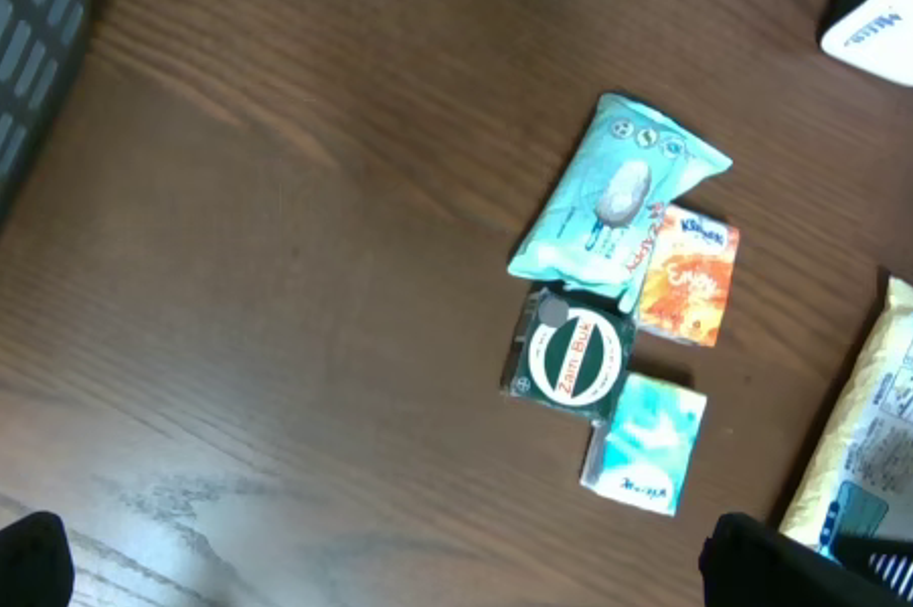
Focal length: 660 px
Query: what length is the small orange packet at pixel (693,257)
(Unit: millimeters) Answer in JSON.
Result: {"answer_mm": 73}
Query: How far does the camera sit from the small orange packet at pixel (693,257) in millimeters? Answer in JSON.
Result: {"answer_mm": 380}
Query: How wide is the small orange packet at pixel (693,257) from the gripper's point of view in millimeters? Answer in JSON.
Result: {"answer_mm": 51}
